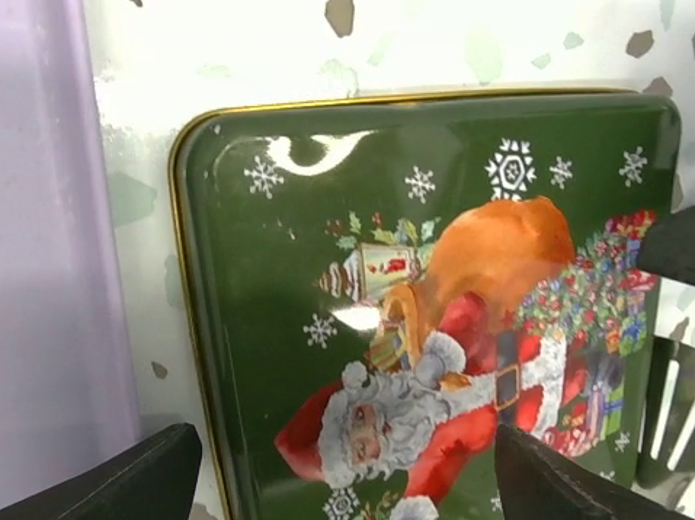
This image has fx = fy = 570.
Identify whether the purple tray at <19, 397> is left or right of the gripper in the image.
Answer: left
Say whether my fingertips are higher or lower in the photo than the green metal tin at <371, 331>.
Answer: lower
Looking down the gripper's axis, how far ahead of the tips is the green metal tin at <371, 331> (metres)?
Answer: 0.024 m
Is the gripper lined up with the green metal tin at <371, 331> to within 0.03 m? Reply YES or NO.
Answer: YES
